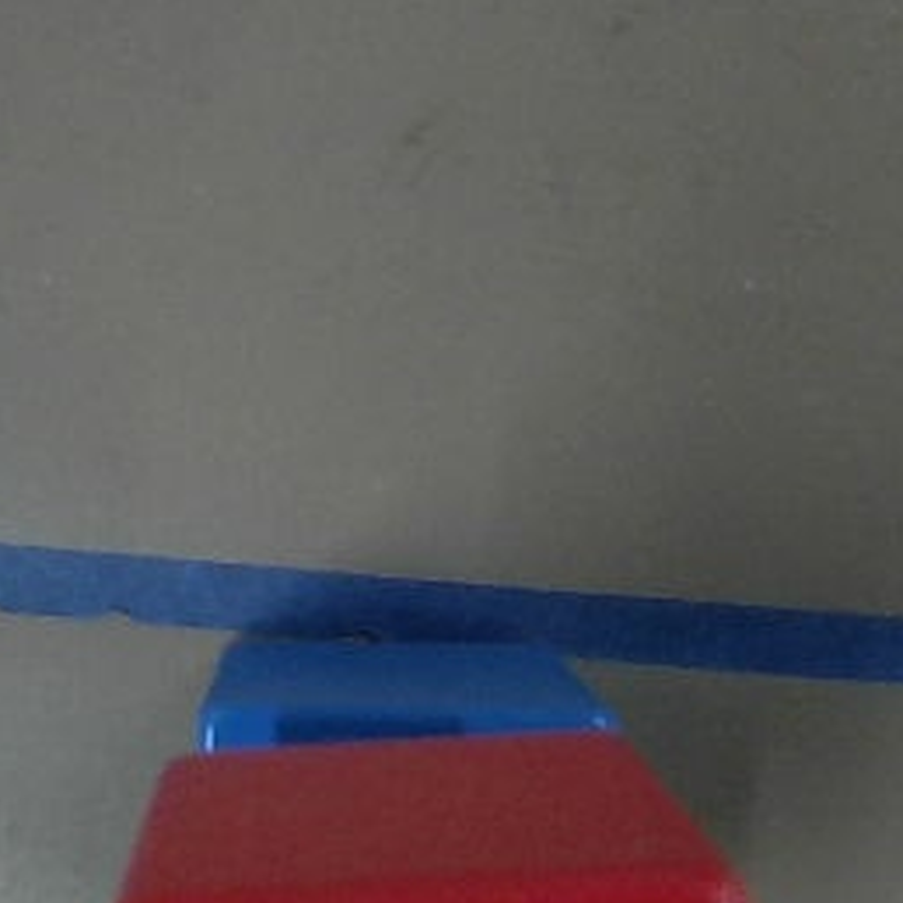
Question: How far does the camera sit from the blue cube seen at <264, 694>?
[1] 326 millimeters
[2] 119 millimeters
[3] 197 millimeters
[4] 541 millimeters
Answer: 3

